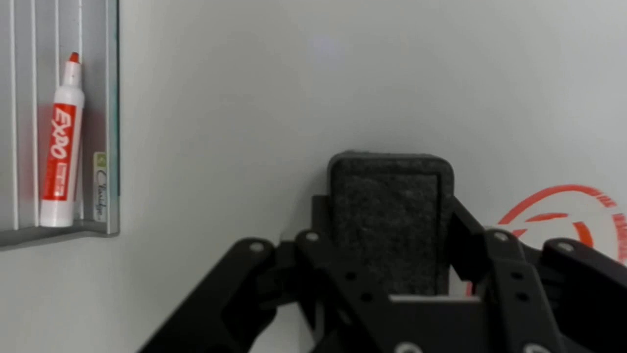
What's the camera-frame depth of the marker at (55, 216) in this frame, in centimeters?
23.3 cm
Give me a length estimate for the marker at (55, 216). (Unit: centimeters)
11.7 cm
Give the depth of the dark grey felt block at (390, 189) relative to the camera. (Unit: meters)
0.146 m
